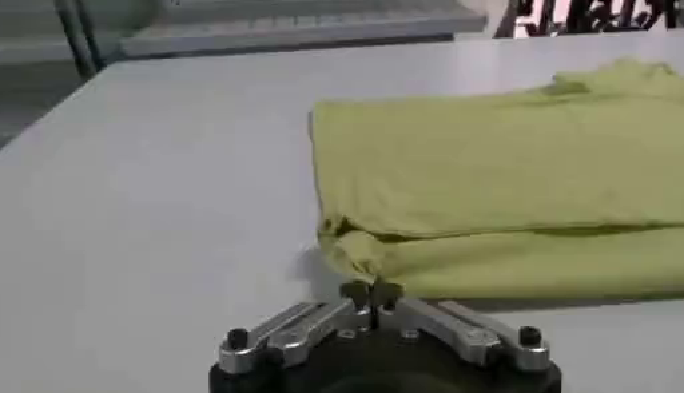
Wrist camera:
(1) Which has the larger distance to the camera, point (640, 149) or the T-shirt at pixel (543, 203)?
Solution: Point (640, 149)
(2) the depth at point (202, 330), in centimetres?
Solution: 23.2 centimetres
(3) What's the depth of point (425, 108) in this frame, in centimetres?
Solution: 45.2 centimetres
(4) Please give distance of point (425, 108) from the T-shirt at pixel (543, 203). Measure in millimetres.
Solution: 183 millimetres
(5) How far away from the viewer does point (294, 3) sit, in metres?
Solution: 1.308 metres
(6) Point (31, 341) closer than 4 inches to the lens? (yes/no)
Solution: No
